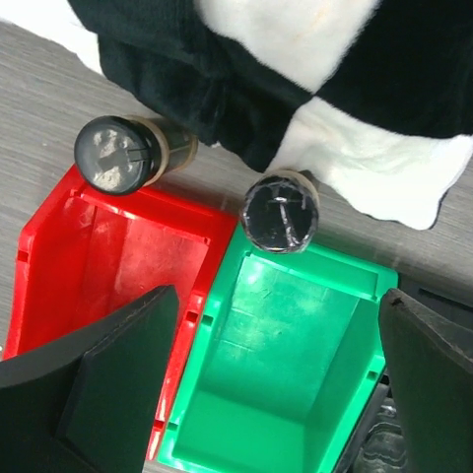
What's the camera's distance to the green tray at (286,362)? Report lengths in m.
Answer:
0.363m
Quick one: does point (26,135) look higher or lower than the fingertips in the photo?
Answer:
higher
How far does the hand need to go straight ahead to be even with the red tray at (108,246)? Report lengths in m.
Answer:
0.134m
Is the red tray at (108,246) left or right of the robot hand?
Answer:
left
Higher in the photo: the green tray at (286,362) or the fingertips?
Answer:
the fingertips
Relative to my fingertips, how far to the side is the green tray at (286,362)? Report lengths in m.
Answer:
right by 0.006m
